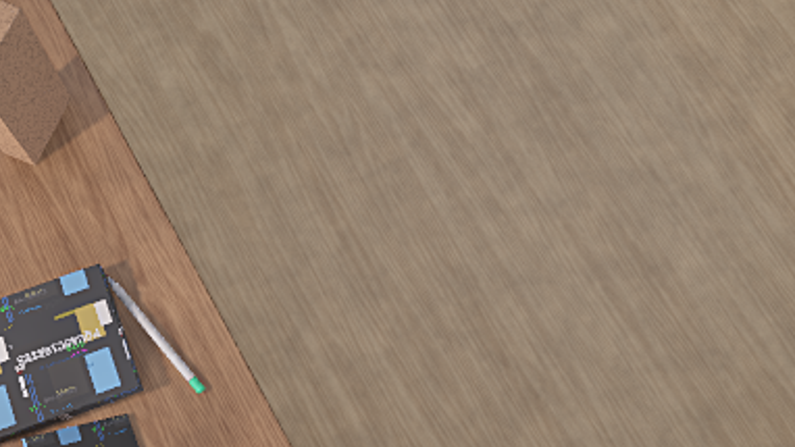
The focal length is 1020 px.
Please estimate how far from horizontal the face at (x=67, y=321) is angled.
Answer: 0°
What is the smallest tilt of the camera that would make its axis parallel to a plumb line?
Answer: 20°
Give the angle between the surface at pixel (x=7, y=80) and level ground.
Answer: 90°
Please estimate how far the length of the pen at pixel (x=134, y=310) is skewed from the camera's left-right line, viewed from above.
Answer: 48°
